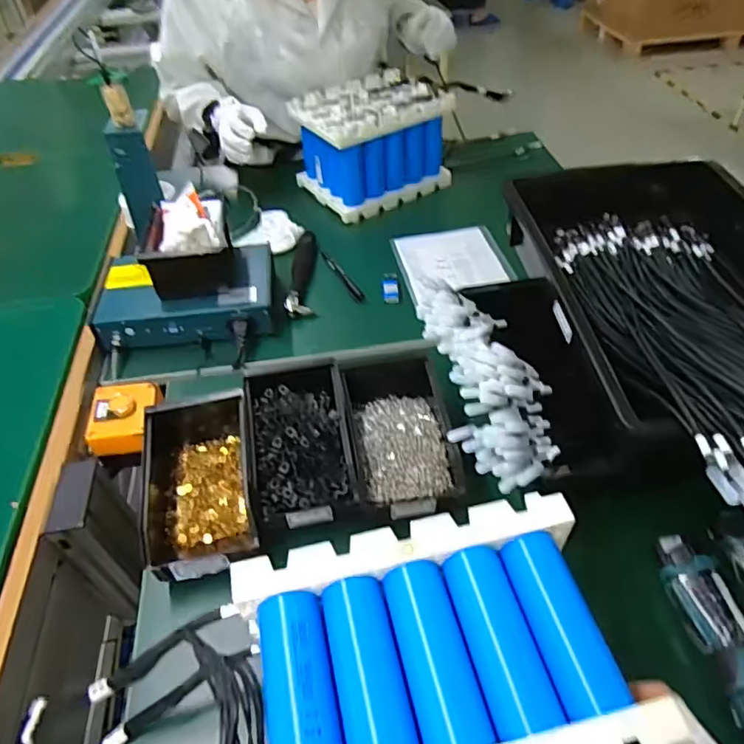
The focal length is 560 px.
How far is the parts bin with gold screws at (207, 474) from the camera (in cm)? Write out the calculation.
Edge pixels: (166, 404), (184, 581)
Actual size across the view ≈ 18.4 cm
Size in the image = √((184 − 166)² + (581 − 404)²) = 178 px
Depth = focal length × actual size ÷ size in the image = 560 × 18.4 ÷ 178 = 57.9 cm
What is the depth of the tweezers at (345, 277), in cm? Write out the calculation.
Edge pixels: (322, 252), (363, 301)
Actual size across the view ≈ 9.9 cm
Size in the image = √((363 − 322)² + (301 − 252)²) = 64 px
Depth = focal length × actual size ÷ size in the image = 560 × 9.9 ÷ 64 = 86.6 cm
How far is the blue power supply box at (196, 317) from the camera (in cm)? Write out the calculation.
Edge pixels: (93, 312), (274, 288)
Actual size across the view ≈ 25.7 cm
Size in the image = √((274 − 93)² + (312 − 288)²) = 183 px
Depth = focal length × actual size ÷ size in the image = 560 × 25.7 ÷ 183 = 78.6 cm
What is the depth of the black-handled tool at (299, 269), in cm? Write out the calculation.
Edge pixels: (305, 230), (299, 318)
Actual size across the view ≈ 13.5 cm
Size in the image = √((305 − 299)² + (318 − 230)²) = 88 px
Depth = focal length × actual size ÷ size in the image = 560 × 13.5 ÷ 88 = 85.9 cm
